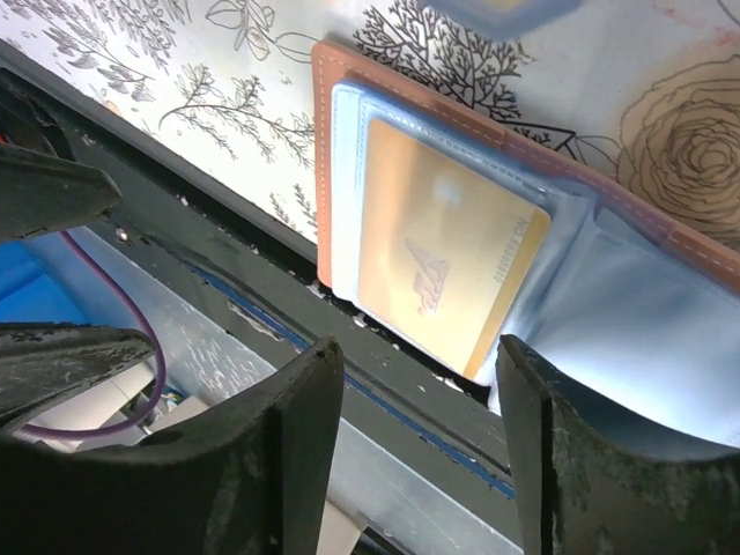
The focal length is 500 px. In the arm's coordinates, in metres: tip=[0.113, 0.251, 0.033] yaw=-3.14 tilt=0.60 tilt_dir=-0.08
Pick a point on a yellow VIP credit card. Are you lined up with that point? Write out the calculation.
Yellow VIP credit card: pixel (452, 231)
Spot straight below the gripper: (453, 304)
Offset right in the picture ≈ -0.002 m
Offset up in the picture ≈ 0.029 m
Picture right, in the arm's axes = (cos(yaw), sin(yaw)) = (cos(-3.14), sin(-3.14)) = (-1.000, -0.002)
Picture up, in the arm's axes = (-sin(yaw), cos(yaw)) = (0.002, -1.000)
Move = offset right · picture right + offset up · picture up = -0.002 · (-1.000, -0.002) + 0.029 · (0.002, -1.000) = (0.002, -0.029) m
Goal = tip + move = (0.113, 0.251) + (0.002, -0.029) = (0.115, 0.222) m
Distance to move = √(0.002² + (-0.029)²) = 0.029 m
Lined up (within 0.02 m)? 0.029 ≥ 0.02, so no
